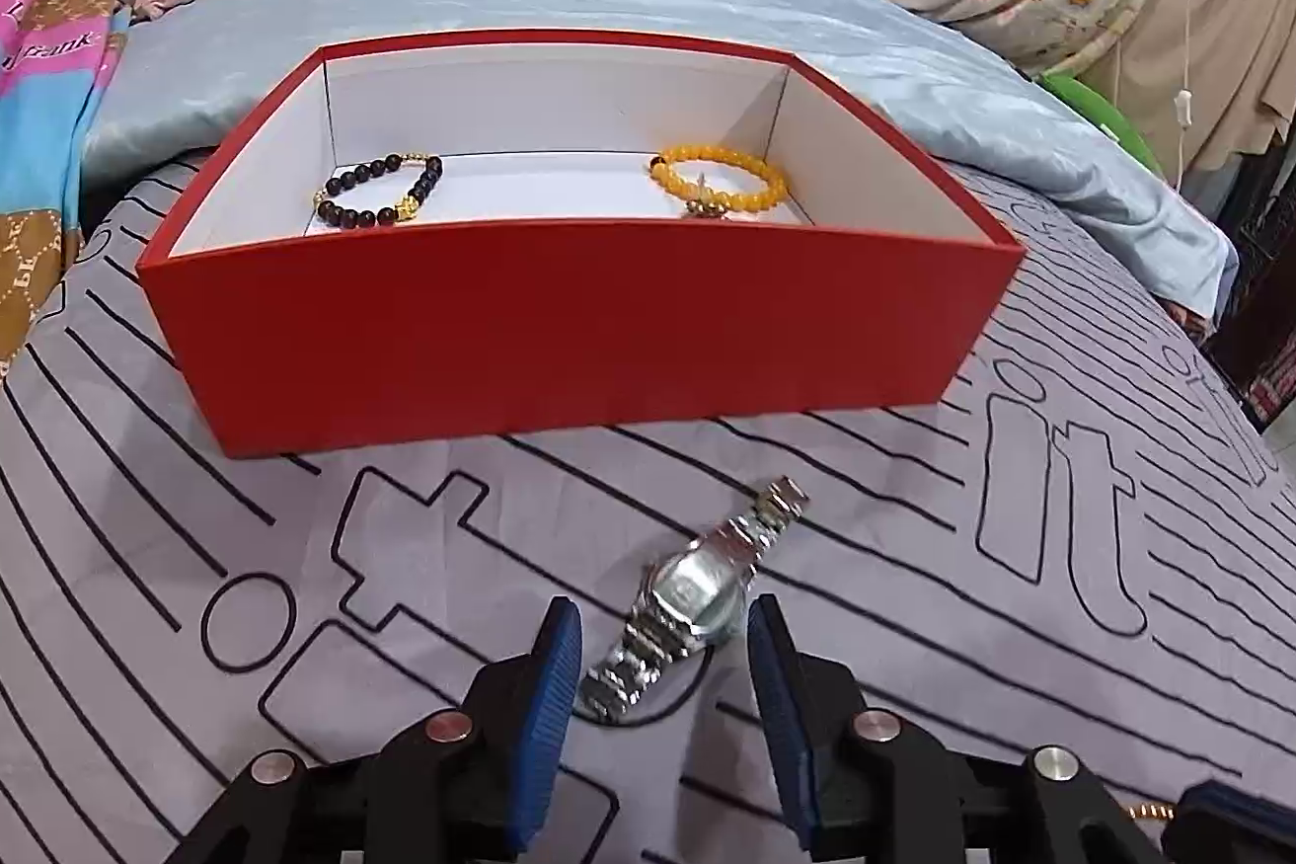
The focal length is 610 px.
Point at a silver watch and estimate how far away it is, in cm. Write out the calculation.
Pixel: (691, 597)
Opposite edges: (665, 558), (725, 639)
Size in the image = √((725 − 665)² + (639 − 558)²) = 101 px
Real size ≈ 2.3 cm
Depth = focal length × real size ÷ size in the image = 610 × 2.3 ÷ 101 = 13.9 cm
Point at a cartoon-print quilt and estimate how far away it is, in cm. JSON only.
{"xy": [1075, 553], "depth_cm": 16.5}
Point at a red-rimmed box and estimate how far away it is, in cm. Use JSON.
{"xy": [549, 290], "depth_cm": 12.3}
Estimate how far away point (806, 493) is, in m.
0.16
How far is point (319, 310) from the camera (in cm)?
11.1
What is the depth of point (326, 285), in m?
0.11
